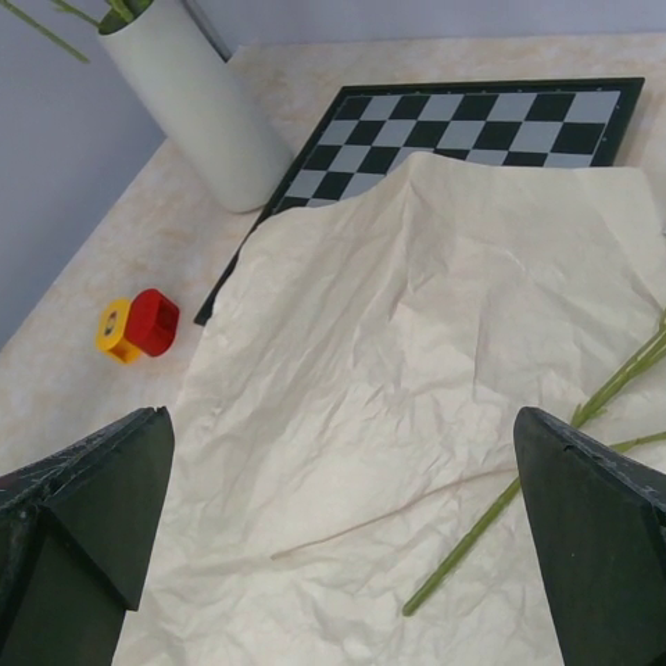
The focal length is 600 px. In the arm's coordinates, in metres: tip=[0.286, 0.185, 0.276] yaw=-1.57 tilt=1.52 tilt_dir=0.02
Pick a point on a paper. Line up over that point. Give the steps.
Paper: pixel (446, 301)
Going straight down, the gripper lands at: (529, 623)
Gap right in the picture ≈ -0.015 m
Gap up in the picture ≈ 0.206 m
Picture right, in the arm's axes = (cos(yaw), sin(yaw)) = (cos(-1.57), sin(-1.57)) = (0.001, -1.000)
Picture up, in the arm's axes = (-sin(yaw), cos(yaw)) = (1.000, 0.001)
Move = gap right × picture right + gap up × picture up = -0.015 × (0.001, -1.000) + 0.206 × (1.000, 0.001) = (0.206, 0.015) m
New position = tip + move = (0.286, 0.185) + (0.206, 0.015) = (0.492, 0.200) m
Distance to move = √(0.206² + 0.015²) = 0.207 m
Lined up before moving (within 0.02 m)? 0.207 ≥ 0.02, so no
